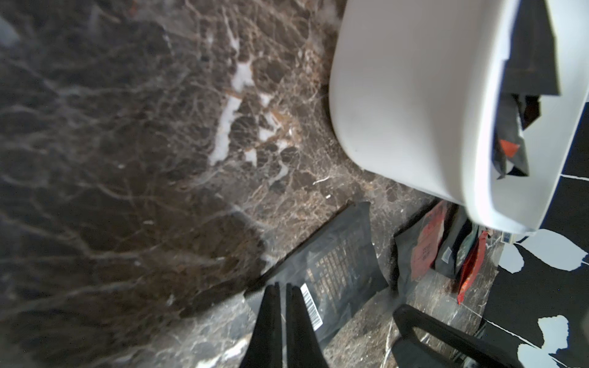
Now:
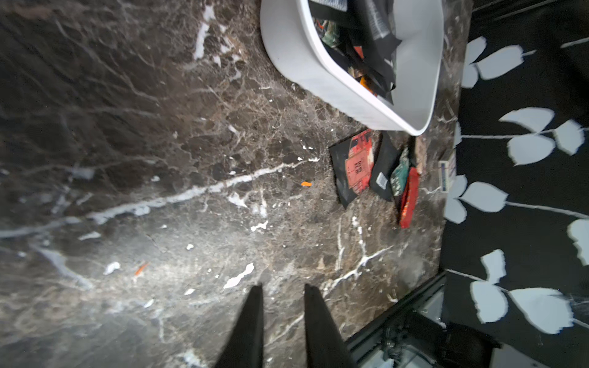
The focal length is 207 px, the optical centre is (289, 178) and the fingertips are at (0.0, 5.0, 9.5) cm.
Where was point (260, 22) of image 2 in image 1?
[329, 86]
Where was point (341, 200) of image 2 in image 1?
[398, 294]
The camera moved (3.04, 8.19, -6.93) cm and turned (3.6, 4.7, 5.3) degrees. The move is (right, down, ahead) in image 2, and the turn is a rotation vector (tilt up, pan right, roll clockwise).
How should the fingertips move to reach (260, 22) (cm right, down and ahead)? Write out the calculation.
Same point in image 1: (329, 86)
Lens distortion: small, but non-square pixels can throw off triangulation
Depth ≈ 16.7 cm
Right of the camera ≈ -2.3 cm
Down from the camera ≈ -11.9 cm
Offset = (right, down, depth) - fingertips = (-2.3, -11.9, 16.7) - (0.0, 5.0, 9.5) = (-2.3, -16.9, 7.2) cm
Between the fingers? no
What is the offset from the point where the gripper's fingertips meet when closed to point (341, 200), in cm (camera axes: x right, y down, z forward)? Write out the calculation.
Same point in image 1: (398, 294)
Lens distortion: small
Without the rotation = (398, 294) rotated by (-3.6, -4.7, -5.3) degrees = (391, 297)
Shift in y = 297 - 200 = 97 px
Pixels from centre = 297 - 178 = 119 px
Depth = (focal length * move down - pixels from centre * move ahead) / shift = (207 * 8.19 - 119 * (-6.93)) / 97 = (1695.33 - (-824.67)) / 97 = 2520 / 97 = 26.0 cm
Right of the camera ≈ 6.6 cm
Down from the camera ≈ 2.6 cm
Offset = (right, down, depth) - fingertips = (6.6, 2.6, 26.0) - (0.0, 5.0, 9.5) = (6.6, -2.4, 16.5) cm
Between the fingers? no
